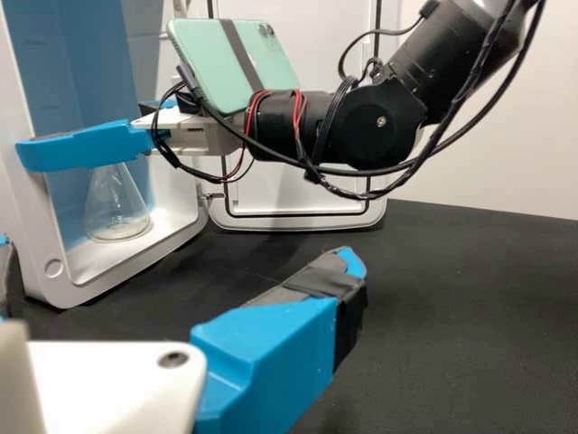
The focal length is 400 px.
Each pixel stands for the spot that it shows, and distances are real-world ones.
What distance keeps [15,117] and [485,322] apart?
381mm

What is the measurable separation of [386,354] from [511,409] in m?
0.08

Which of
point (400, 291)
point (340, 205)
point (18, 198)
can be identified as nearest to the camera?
point (18, 198)

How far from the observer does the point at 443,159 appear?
0.65 metres

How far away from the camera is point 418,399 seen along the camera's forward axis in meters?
0.26

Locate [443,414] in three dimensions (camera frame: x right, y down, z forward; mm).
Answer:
(94, 118, 247)

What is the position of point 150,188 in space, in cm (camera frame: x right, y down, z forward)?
(-18.1, -4.0, 53.6)

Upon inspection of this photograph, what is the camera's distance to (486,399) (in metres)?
0.26

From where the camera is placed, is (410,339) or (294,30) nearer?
(410,339)

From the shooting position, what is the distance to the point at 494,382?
0.27m

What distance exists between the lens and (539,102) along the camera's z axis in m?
0.58

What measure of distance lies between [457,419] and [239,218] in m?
0.36

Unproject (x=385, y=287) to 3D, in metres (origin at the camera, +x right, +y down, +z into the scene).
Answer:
(0.095, 0.067, 0.391)

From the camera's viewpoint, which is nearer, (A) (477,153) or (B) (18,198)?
(B) (18,198)

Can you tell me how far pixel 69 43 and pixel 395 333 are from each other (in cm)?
51.5

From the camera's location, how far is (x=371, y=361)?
0.29 meters

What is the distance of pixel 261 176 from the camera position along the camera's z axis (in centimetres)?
52.8

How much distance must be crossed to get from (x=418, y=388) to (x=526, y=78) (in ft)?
1.64

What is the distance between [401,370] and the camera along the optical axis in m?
0.28

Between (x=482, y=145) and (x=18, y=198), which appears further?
(x=482, y=145)

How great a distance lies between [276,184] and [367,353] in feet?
0.94

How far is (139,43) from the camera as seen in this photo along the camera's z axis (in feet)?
1.55

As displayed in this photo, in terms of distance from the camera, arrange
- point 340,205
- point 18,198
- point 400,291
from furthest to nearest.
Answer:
1. point 340,205
2. point 400,291
3. point 18,198
